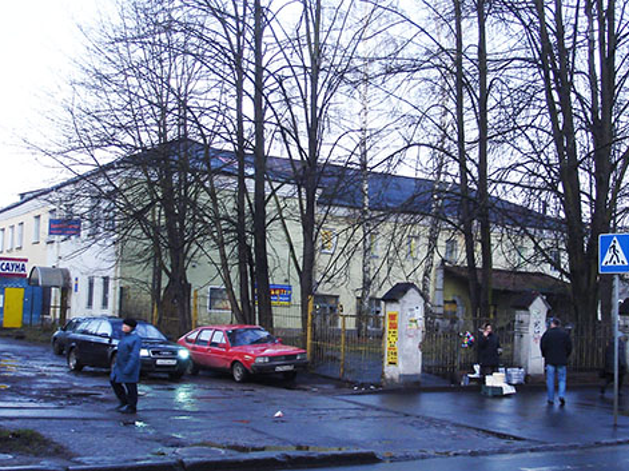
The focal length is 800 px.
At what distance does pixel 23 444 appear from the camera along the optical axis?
9.51 metres

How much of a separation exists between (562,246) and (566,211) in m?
3.91

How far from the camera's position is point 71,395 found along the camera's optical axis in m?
15.4

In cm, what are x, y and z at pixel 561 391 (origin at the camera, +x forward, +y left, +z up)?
(1612, -498, -315)

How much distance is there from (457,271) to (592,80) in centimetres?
2265

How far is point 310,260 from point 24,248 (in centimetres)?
3180

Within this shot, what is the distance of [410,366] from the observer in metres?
18.7

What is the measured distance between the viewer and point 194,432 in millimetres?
11230

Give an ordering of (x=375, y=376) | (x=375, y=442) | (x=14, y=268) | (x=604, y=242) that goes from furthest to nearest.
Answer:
(x=14, y=268), (x=375, y=376), (x=604, y=242), (x=375, y=442)

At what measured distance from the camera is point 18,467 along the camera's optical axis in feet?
26.9

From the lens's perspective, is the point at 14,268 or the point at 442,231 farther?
the point at 14,268

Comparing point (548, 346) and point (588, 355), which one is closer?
point (548, 346)

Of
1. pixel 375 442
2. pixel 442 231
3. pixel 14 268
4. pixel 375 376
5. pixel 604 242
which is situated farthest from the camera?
pixel 14 268

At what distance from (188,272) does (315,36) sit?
17731 mm

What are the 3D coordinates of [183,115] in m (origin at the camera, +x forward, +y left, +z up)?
(21.76, 3.54, 3.26)

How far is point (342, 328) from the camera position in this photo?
20525mm

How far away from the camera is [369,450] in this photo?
413 inches

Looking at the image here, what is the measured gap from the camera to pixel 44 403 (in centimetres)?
1390

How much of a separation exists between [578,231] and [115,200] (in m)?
13.1

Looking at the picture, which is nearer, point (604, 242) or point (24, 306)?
point (604, 242)

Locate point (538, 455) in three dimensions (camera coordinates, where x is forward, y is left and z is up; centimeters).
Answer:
(1085, -304, -299)

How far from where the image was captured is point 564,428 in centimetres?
1325

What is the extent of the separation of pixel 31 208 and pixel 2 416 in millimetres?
38805
